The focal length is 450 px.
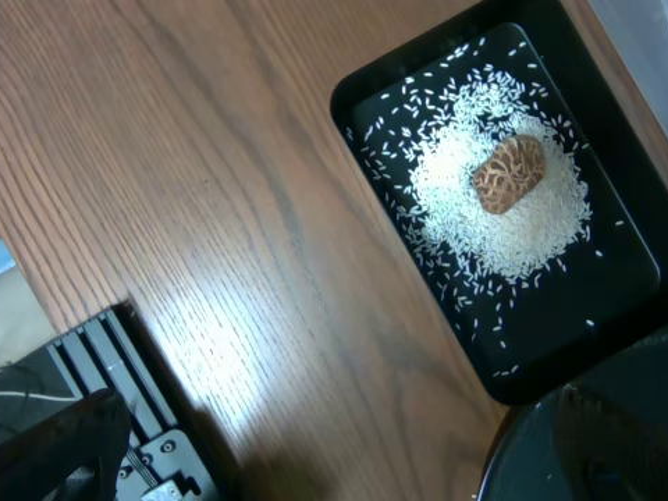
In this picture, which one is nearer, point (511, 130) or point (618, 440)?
point (618, 440)

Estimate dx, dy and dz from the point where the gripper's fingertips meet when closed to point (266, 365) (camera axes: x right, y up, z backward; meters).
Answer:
(-0.055, -0.059, -0.270)

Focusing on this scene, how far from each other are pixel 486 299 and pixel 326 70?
0.226 m

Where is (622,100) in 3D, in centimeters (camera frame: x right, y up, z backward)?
(23.3, 12.0, -35.7)

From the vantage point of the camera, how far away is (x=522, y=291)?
35.9 centimetres

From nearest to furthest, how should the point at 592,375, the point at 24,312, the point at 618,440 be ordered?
1. the point at 618,440
2. the point at 592,375
3. the point at 24,312

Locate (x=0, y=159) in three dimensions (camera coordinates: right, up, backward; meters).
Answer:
(-0.275, 0.075, -0.374)

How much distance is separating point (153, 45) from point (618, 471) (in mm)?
411

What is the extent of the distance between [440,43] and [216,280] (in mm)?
258

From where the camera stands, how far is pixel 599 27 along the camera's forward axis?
0.358 m

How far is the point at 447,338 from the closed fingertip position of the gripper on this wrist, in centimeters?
28.4

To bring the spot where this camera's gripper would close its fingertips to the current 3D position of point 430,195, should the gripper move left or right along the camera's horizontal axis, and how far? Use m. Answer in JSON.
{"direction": "right", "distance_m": 0.077}

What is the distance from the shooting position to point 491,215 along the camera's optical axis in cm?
35.8

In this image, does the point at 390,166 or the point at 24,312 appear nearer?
the point at 390,166

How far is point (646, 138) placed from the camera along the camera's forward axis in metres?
0.357

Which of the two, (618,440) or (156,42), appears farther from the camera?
(156,42)

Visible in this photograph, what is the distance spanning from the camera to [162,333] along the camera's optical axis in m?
0.368

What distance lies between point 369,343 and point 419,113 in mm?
189

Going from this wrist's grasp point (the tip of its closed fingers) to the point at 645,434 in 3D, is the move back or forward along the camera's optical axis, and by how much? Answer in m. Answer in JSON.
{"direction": "back", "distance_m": 0.024}

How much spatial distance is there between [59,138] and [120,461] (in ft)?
1.175

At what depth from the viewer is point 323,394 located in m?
0.364

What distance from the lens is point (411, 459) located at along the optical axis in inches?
14.26

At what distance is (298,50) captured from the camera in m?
0.367

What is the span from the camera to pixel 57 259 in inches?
14.61

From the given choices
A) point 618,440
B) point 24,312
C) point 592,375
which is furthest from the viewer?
point 24,312

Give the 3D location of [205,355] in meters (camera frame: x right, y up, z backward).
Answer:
(-0.104, -0.085, -0.367)

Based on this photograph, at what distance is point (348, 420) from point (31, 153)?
1.114ft
